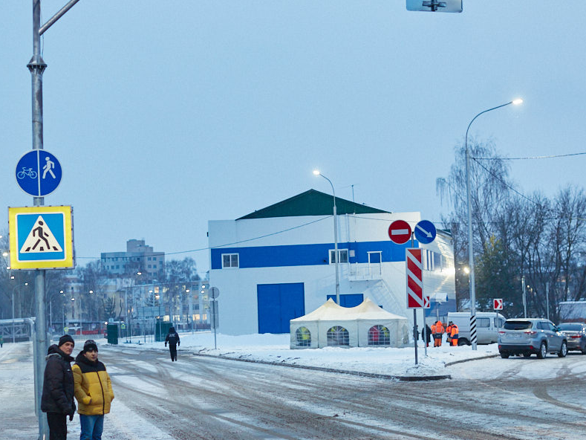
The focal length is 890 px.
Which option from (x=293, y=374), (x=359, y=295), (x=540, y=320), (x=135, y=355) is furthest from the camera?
(x=359, y=295)

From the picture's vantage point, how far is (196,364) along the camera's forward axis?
38.1m

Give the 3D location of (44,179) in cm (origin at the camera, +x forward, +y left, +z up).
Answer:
(1255, 347, 56)

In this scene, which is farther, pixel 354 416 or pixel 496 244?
pixel 496 244

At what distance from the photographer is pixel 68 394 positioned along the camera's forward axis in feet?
35.0

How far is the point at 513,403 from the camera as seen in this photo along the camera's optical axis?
1724cm

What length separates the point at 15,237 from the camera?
1217 centimetres

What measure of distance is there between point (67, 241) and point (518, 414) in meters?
8.19

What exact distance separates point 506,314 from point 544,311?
5613mm

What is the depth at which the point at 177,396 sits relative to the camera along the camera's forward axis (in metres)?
21.7

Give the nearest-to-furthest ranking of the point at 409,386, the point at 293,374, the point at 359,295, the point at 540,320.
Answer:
the point at 409,386
the point at 293,374
the point at 540,320
the point at 359,295

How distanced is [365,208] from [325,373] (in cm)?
4352

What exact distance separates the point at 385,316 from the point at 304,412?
27316 millimetres

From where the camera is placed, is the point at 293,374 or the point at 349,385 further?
the point at 293,374

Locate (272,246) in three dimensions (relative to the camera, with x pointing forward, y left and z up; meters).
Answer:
(69.52, 1.56, -2.07)

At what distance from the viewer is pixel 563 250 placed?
230 feet

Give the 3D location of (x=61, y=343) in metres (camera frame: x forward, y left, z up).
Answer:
(11.02, 2.84, -1.52)

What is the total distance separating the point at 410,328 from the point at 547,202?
861 inches

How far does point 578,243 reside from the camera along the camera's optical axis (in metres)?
69.8

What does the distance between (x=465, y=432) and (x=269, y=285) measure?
56.4m

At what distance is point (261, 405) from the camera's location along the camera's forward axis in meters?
18.6

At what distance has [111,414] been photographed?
17719 millimetres
